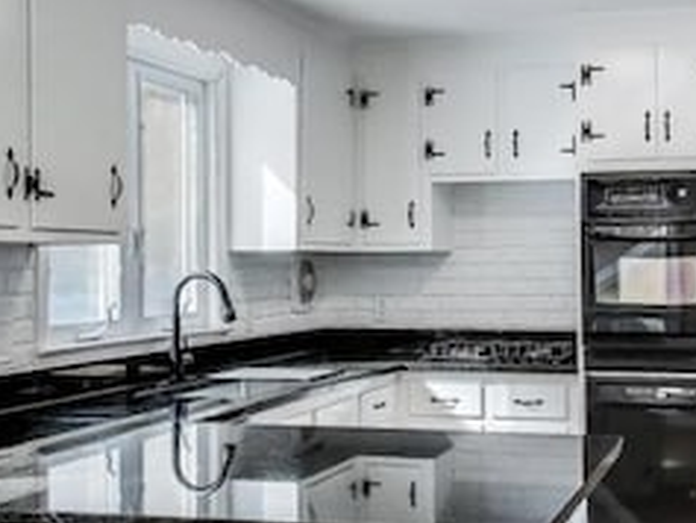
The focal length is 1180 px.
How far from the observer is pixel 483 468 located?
2228mm

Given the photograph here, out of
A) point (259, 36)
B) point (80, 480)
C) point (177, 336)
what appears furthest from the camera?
point (259, 36)

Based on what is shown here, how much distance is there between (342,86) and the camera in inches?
208

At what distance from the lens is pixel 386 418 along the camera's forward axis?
4797 mm

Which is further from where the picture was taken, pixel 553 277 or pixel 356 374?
pixel 553 277

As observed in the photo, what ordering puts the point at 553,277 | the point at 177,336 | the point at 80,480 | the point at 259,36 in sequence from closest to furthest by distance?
the point at 80,480 < the point at 177,336 < the point at 259,36 < the point at 553,277

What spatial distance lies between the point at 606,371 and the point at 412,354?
105cm

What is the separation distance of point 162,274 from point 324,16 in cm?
126

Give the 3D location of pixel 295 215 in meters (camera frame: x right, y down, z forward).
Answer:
(-0.20, -0.18, 4.79)

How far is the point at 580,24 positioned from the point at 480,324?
1453 millimetres

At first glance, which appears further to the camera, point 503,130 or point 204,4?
point 503,130

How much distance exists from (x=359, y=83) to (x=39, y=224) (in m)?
2.49

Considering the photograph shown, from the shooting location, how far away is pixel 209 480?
220 cm

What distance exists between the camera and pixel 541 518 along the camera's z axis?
1755mm

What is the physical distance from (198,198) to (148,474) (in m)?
2.57

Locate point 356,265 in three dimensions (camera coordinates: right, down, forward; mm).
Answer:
(50, 26, 5704)

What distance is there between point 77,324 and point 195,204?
3.17ft

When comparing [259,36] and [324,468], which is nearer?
[324,468]

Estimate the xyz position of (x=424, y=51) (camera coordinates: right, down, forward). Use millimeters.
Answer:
(347, -921, 5299)

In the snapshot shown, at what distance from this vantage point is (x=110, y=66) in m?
3.49

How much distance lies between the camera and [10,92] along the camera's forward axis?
3056 millimetres

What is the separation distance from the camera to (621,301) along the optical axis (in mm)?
4703

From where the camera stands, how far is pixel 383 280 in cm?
566
